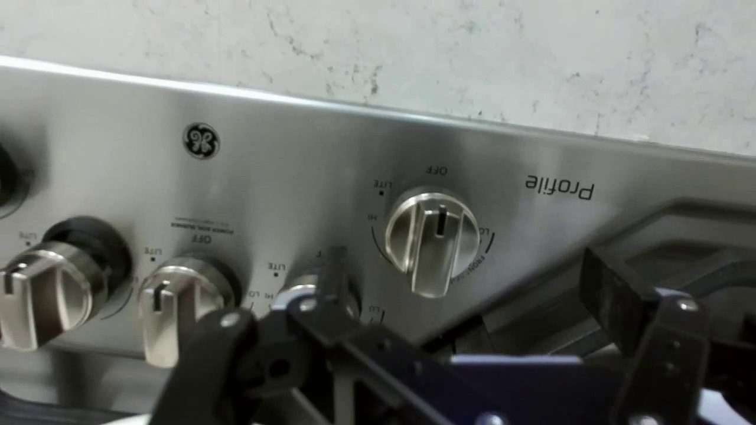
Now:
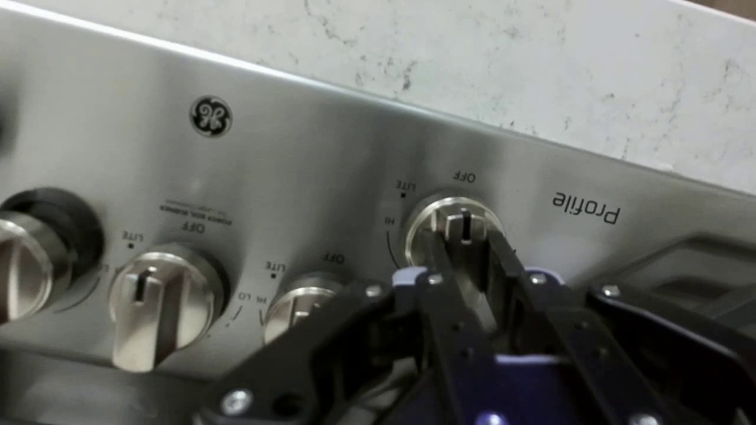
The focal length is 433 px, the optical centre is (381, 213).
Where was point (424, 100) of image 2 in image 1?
[392, 101]
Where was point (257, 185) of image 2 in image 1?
[250, 196]
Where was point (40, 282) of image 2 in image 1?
[82, 298]
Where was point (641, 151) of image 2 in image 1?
[614, 125]
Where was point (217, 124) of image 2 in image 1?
[207, 147]
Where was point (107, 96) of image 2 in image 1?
[112, 134]
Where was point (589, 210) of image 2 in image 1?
[563, 189]
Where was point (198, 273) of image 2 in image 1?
[207, 281]
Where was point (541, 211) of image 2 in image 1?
[514, 195]
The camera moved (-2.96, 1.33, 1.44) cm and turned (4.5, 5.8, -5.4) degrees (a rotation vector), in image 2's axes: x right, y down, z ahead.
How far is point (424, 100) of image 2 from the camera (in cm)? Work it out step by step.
In image 1: (392, 101)
Lens distortion: small
Without the rotation = (392, 101) rotated by (-4.5, -5.8, 5.4) degrees = (357, 136)
Shift in x = 357 - 424 = -67 px
Pixels from centre = 357 - 381 = -24 px
Depth = (focal length × move right - pixels from centre × move ahead) / shift = (433 × (-2.96) - (-24) × 1.44) / (-67) = (-1281.68 - (-34.56)) / (-67) = -1247.12 / (-67) = 18.6 cm
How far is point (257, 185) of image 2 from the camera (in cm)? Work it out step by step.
In image 1: (250, 196)
Lens distortion: small
Without the rotation = (250, 196) rotated by (-4.5, -5.8, 5.4) degrees = (201, 215)
Shift in x = 201 - 257 = -56 px
Pixels from centre = 201 - 381 = -180 px
Depth = (focal length × move right - pixels from centre × move ahead) / shift = (433 × (-2.96) - (-180) × 1.44) / (-56) = (-1281.68 - (-259.2)) / (-56) = -1022.48 / (-56) = 18.3 cm
